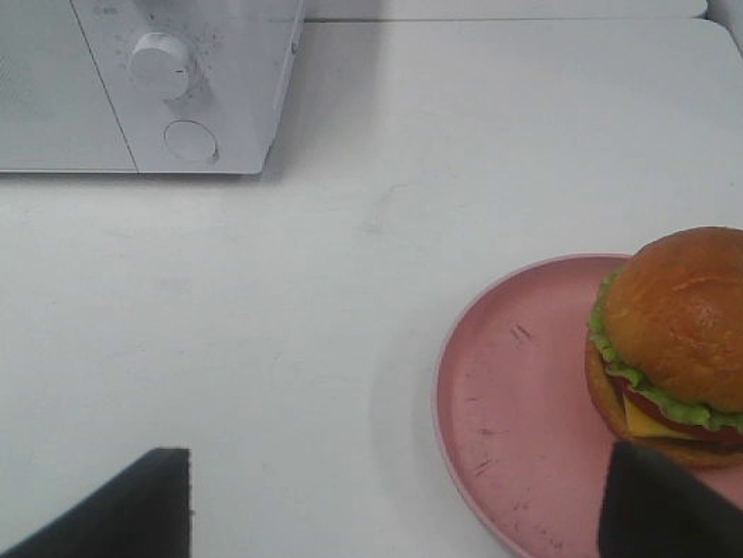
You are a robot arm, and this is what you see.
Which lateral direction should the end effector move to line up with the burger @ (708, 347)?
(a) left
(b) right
(b) right
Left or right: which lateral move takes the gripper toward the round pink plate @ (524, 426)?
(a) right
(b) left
(a) right
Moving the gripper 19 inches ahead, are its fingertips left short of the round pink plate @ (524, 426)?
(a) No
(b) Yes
(a) No
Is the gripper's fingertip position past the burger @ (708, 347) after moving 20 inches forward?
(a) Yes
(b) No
(a) Yes
